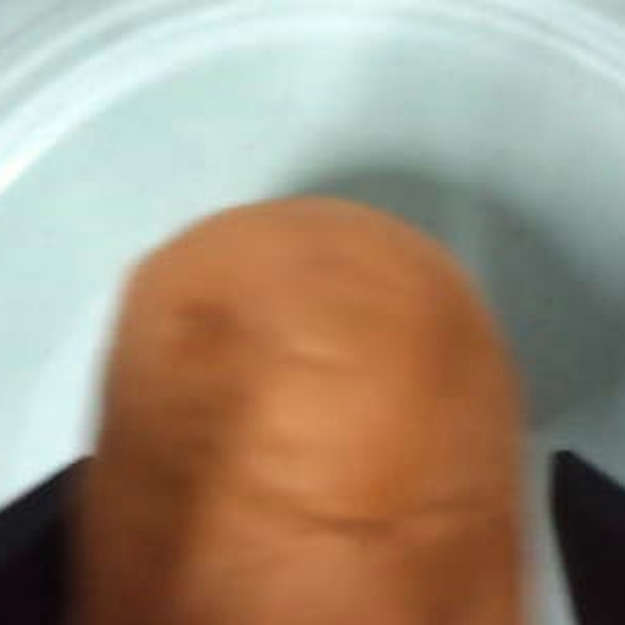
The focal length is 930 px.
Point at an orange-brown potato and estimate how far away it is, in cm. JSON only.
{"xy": [301, 576], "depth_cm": 8.6}
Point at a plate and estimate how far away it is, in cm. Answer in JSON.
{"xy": [485, 7], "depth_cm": 12.6}
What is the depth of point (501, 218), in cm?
13.0
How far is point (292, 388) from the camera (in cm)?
9.0
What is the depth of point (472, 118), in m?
0.130
